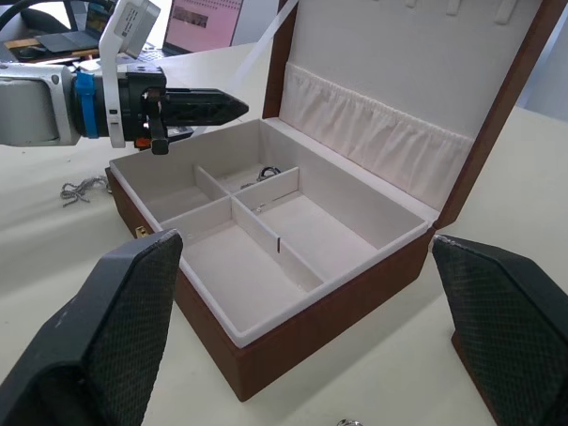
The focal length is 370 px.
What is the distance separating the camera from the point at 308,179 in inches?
14.05

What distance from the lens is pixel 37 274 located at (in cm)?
28.9

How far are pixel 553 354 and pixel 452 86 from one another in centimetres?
23.5

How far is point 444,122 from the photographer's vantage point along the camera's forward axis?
265mm

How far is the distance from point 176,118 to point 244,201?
0.301 feet

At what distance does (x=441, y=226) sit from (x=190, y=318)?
19.1cm

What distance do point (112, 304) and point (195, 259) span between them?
24.1 cm

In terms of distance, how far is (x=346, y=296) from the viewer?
22.8 centimetres

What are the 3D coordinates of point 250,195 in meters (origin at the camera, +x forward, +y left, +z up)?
(0.337, 0.031, 0.016)

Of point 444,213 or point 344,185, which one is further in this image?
point 344,185

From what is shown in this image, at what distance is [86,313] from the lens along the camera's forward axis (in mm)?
61

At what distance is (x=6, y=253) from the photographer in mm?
306

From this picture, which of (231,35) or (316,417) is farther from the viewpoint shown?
(231,35)

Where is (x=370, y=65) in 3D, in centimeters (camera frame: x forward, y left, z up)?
(30.4, -7.2, 12.3)

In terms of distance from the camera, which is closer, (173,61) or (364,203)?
(364,203)

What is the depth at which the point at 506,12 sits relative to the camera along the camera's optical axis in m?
0.218

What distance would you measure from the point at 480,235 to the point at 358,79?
7.15 inches

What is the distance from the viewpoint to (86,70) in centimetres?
28.1

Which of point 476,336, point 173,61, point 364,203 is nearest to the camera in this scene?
point 476,336

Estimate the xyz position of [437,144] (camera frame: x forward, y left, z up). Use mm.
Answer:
(270, -113, 51)

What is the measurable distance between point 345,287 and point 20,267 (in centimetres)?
26.3

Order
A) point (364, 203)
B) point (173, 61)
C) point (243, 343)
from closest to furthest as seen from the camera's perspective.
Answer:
point (243, 343)
point (364, 203)
point (173, 61)

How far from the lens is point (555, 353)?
0.200ft
